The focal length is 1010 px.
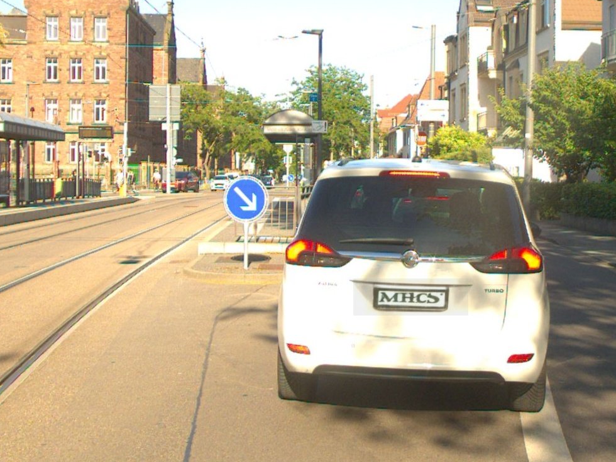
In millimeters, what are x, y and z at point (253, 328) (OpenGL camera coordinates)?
(-546, -927, -10304)

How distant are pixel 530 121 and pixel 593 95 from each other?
12.9ft

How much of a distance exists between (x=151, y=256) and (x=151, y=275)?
11.5 ft

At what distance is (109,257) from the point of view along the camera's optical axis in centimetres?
1895

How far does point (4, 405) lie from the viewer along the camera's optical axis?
23.0ft

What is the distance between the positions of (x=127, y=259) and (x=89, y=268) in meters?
1.86

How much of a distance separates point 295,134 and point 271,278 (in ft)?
60.1

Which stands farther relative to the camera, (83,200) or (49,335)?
(83,200)

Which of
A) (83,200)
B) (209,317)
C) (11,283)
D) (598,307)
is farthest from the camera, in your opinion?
(83,200)

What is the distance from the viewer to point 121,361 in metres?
8.66

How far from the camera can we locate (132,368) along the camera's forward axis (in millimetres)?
8205

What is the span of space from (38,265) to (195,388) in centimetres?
1053

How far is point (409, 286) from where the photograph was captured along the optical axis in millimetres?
6300

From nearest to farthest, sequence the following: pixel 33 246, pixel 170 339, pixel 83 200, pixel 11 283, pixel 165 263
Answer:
pixel 170 339, pixel 11 283, pixel 165 263, pixel 33 246, pixel 83 200

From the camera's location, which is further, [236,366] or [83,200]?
[83,200]

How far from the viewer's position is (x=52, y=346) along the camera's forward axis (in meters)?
9.30

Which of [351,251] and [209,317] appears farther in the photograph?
[209,317]

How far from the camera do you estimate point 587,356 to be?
903 centimetres

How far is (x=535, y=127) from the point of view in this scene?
113 feet

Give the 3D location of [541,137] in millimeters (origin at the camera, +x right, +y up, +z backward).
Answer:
(8063, 3062, -34607)

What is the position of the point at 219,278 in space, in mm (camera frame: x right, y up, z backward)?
(-1262, -636, -14669)

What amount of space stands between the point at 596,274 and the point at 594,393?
959 centimetres

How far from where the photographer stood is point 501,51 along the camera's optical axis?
62856mm
